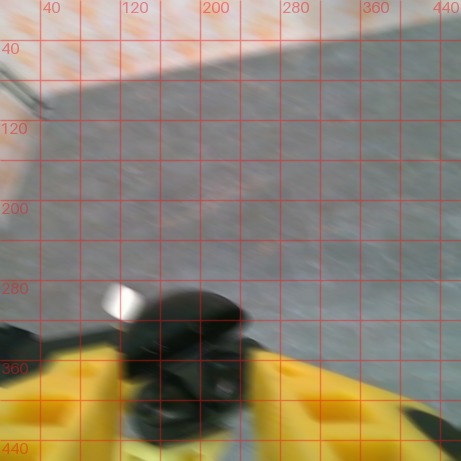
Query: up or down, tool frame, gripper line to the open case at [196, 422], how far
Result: Roughly 3.1 cm down.
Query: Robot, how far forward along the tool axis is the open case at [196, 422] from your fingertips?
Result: The open case at [196, 422]: 0.8 cm.
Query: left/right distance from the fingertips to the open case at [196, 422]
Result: Around 0.3 cm to the right.
